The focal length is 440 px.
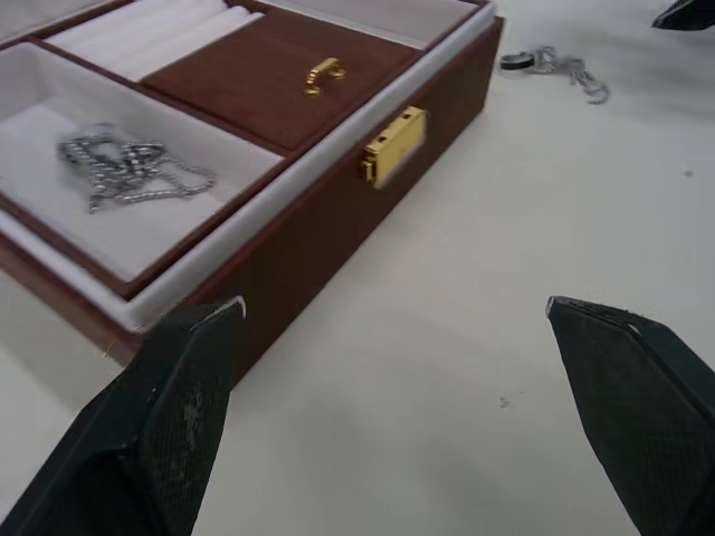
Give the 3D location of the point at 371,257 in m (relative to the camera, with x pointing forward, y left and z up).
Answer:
(0.191, -0.006, 0.004)

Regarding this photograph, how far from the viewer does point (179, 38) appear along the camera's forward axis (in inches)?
7.82

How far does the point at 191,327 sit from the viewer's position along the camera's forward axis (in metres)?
0.074

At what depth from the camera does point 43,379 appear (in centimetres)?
15.7

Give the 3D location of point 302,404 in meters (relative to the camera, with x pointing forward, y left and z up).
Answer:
(0.150, 0.019, -0.047)

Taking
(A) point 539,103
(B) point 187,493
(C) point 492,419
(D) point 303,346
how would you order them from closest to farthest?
(B) point 187,493 → (C) point 492,419 → (D) point 303,346 → (A) point 539,103

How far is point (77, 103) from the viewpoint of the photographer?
0.664ft

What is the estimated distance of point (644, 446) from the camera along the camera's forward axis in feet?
0.223

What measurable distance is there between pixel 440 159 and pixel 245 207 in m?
0.138

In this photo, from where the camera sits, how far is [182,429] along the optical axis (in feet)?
0.212

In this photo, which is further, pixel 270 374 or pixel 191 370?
pixel 270 374

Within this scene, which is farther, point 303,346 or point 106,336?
point 303,346

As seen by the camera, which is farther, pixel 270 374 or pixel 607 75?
pixel 607 75

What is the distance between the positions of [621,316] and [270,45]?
0.173m

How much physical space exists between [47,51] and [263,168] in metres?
0.130

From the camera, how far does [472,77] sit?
0.711 ft

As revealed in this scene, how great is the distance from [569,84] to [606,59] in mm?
45

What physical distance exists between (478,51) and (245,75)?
11.3cm

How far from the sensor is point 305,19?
0.667 feet

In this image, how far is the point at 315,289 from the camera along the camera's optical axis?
171mm

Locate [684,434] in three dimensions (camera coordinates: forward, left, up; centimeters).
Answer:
(6.0, -4.5, -2.3)

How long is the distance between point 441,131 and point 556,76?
0.412 feet

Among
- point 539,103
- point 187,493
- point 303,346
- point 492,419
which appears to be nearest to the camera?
point 187,493
